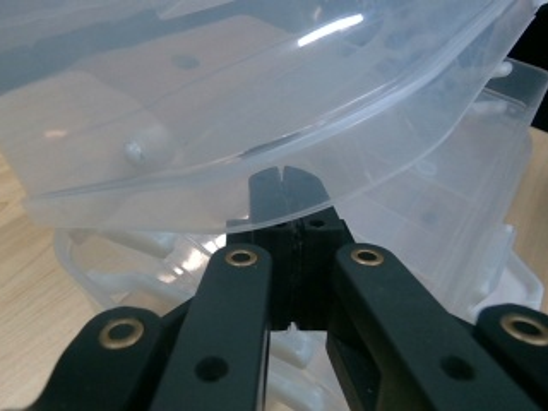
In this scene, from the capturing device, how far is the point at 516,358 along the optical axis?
5.5cm

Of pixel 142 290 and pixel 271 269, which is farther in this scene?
pixel 142 290

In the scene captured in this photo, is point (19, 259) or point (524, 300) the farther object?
point (19, 259)

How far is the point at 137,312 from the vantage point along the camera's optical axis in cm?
6.3

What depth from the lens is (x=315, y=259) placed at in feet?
0.294

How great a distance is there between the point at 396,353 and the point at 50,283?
28.7 cm

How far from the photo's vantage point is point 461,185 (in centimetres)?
42.0

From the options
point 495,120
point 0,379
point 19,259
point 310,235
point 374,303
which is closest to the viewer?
point 374,303

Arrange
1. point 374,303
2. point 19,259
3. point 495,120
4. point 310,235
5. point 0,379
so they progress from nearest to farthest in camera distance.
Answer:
point 374,303, point 310,235, point 0,379, point 19,259, point 495,120

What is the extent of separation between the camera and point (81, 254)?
29.2 cm

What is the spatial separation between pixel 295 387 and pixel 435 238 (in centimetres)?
20.1

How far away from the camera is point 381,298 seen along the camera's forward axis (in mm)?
67

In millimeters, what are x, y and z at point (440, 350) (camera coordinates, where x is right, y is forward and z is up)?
(24, 55, -21)

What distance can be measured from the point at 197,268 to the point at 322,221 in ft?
0.728

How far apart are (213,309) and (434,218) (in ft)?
1.183

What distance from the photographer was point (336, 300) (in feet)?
0.276

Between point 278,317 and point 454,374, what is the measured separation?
0.044 meters

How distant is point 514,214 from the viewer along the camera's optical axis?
1.306ft

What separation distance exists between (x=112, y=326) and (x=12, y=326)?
0.247m

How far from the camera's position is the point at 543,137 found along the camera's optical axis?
0.520m

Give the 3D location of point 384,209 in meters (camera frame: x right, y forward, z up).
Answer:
(0.111, 0.384, -0.004)

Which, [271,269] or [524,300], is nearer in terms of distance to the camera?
[271,269]

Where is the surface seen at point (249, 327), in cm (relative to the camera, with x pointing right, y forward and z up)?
(-0.4, 5.9, -2.0)
